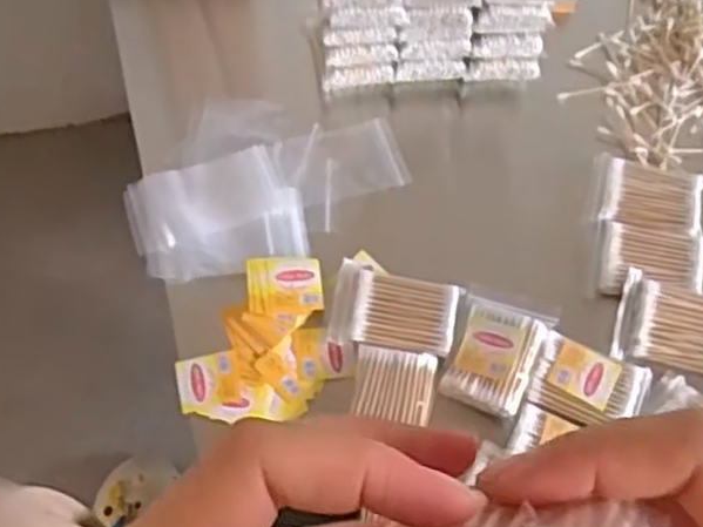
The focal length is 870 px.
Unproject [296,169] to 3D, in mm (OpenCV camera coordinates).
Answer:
(-43, -74, 688)

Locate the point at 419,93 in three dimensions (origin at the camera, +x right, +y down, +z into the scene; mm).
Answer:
(58, -146, 747)

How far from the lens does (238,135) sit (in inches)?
27.35

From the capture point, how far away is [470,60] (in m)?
0.700

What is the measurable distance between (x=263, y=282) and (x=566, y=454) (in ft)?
1.497

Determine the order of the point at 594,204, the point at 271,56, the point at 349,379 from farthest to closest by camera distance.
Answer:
the point at 271,56 → the point at 594,204 → the point at 349,379

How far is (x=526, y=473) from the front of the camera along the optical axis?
19.3 centimetres

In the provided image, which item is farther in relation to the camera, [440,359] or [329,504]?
[440,359]

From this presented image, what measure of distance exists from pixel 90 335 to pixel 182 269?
58.5 cm

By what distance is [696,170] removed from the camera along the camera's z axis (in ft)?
2.288

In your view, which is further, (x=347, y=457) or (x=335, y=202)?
(x=335, y=202)

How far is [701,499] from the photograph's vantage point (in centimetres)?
18.3

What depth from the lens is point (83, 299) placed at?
3.891ft

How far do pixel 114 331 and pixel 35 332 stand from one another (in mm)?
104

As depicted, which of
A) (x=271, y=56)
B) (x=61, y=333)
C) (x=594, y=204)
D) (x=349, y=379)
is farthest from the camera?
(x=61, y=333)

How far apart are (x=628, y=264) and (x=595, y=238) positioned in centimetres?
3.5

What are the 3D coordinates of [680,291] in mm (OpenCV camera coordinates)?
(237, 20, 631)

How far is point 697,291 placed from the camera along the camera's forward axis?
0.634 metres

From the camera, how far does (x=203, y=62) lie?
0.885 meters

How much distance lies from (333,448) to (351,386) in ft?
1.446

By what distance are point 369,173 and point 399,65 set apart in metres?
0.091

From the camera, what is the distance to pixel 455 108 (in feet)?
2.470

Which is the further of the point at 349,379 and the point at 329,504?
the point at 349,379
